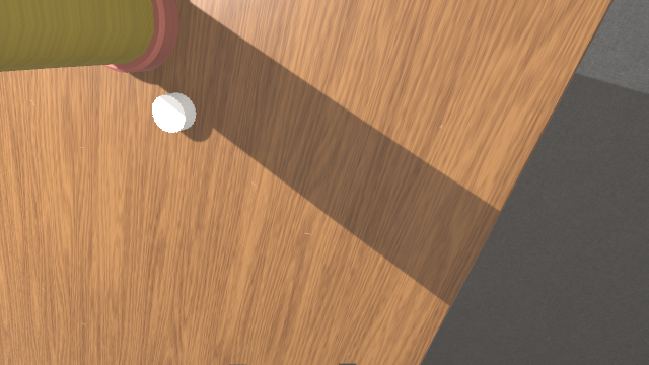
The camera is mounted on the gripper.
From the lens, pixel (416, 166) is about 28.6 cm away.
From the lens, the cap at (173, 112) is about 30.7 cm away.
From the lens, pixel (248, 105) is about 30.5 cm away.
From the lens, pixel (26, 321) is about 49.1 cm away.
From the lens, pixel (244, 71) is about 29.6 cm away.
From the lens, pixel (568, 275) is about 103.6 cm away.
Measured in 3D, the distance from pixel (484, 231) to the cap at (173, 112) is 27.0 cm.
